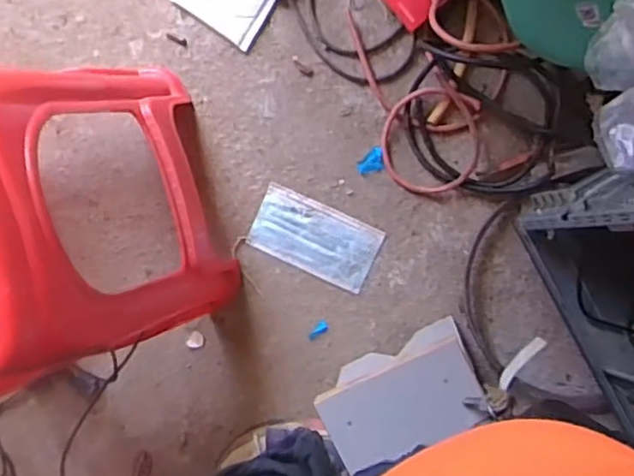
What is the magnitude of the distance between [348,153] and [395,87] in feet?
0.354

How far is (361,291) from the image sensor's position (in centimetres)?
89.7

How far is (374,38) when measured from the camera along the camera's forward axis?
84.7 centimetres

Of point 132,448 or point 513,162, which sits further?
point 132,448

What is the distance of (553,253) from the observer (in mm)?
817

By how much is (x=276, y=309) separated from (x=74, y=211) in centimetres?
32.7

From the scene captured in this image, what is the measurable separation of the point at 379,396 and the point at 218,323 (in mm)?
308

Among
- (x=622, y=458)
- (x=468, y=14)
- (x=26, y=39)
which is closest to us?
(x=622, y=458)

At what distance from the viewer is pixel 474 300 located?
87.4cm

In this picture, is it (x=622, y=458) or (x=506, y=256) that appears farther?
(x=506, y=256)

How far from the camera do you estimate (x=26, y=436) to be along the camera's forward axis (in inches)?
39.63

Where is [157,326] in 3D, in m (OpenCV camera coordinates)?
(-0.192, 0.106, 0.771)

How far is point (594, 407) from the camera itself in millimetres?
855

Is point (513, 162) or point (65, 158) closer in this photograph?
point (513, 162)

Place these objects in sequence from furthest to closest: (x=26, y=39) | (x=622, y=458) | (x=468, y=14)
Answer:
(x=26, y=39), (x=468, y=14), (x=622, y=458)

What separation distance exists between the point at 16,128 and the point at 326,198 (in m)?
0.444

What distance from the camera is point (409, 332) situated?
2.969 ft

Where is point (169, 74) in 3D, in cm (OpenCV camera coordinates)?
(-20.4, -22.7, 88.9)

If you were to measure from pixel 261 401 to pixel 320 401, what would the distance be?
0.250m

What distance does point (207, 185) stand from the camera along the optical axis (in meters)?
0.910

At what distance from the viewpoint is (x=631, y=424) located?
79.5cm

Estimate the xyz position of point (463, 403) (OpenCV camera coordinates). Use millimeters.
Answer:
(155, 176, 681)

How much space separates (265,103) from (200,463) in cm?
53.8
